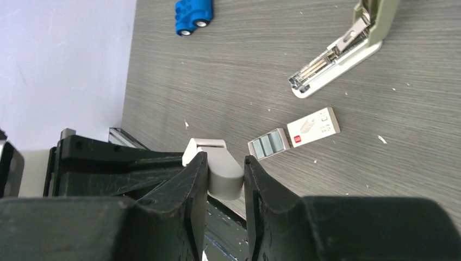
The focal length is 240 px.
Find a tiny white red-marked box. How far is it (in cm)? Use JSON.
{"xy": [314, 127], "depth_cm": 27.0}
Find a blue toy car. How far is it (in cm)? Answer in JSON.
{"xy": [189, 22], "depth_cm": 42.6}
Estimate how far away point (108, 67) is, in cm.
69.5
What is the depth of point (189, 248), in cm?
7.6
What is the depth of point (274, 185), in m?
0.09
